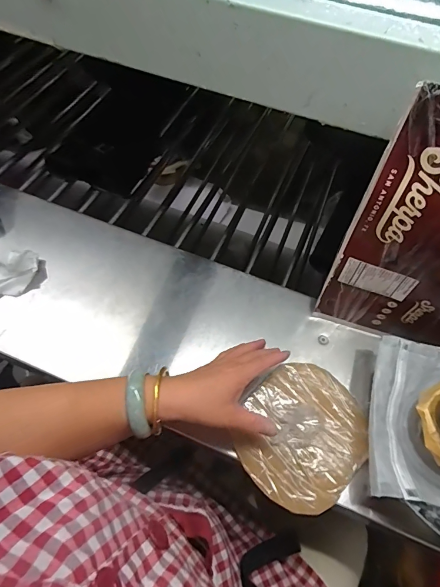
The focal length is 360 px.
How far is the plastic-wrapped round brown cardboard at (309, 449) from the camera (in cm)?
43.0
